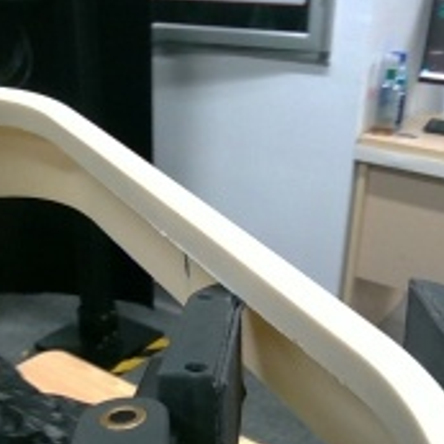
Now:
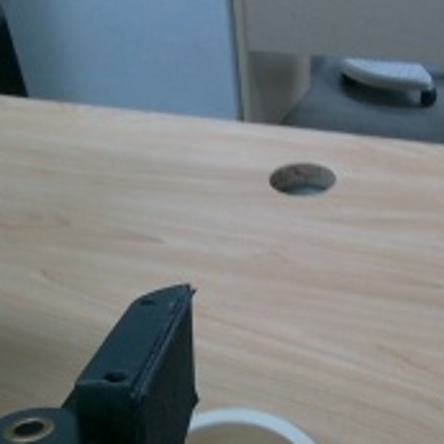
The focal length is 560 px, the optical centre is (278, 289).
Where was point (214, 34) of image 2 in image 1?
[327, 258]
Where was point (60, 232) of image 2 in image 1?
out of view
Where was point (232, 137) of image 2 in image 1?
out of view
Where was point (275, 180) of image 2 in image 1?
out of view
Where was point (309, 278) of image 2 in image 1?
out of view
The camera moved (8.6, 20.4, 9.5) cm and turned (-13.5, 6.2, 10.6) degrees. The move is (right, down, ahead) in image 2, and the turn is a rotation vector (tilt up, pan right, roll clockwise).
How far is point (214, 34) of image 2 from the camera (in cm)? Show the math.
In image 1: (327, 258)
Lens distortion: small
Corrected for the turn = (327, 258) rotated by (13.5, -6.2, -10.6) degrees = (248, 119)
Parallax in y = 119 - 34 = 85 px
Pixels from centre = 119 - 289 = -170 px
Depth = (focal length * move down - pixels from centre * move ahead) / parallax = (560 * 20.4 - (-170) * 9.5) / 85 = (11424 - (-1615)) / 85 = 13039 / 85 = 153.4 cm
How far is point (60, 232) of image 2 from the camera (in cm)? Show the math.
In image 1: out of view, so can't triangulate
Estimated depth ≈ 37.4 cm
